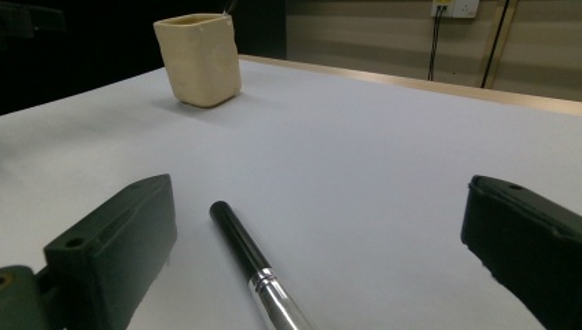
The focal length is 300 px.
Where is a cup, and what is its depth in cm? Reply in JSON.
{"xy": [195, 36], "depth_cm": 35.9}
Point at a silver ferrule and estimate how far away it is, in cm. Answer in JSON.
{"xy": [283, 311], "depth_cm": 14.9}
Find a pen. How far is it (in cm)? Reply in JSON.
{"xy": [249, 257], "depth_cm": 17.9}
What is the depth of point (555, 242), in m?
0.061
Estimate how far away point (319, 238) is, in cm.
20.6
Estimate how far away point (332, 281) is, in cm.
17.8
